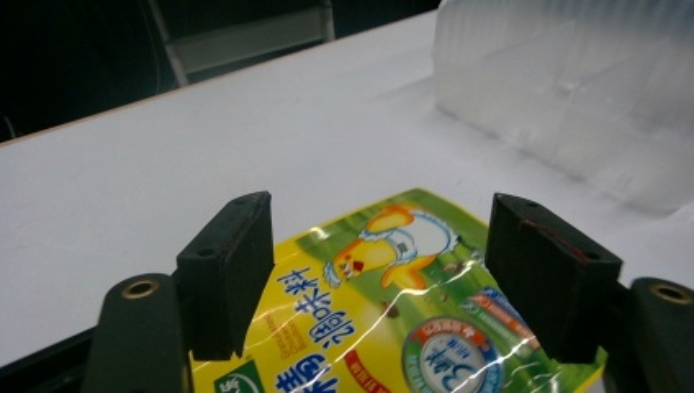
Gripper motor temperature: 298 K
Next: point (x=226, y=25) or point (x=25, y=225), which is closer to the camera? point (x=25, y=225)
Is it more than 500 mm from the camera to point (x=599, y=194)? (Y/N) N.
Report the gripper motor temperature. 298 K
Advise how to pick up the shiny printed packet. Pinch it gently by its sides and lift slowly so the thin packaging doesn't slip or tear.
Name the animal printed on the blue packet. The packet is yellow and green; it shows a cartoon chicken.
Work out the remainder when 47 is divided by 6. The remainder is 5, because 6 times 7 is 42 and 47 minus 42 is 5.
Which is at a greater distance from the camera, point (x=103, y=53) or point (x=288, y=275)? point (x=103, y=53)
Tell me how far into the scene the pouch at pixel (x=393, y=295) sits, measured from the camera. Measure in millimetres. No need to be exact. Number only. 173
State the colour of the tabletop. White
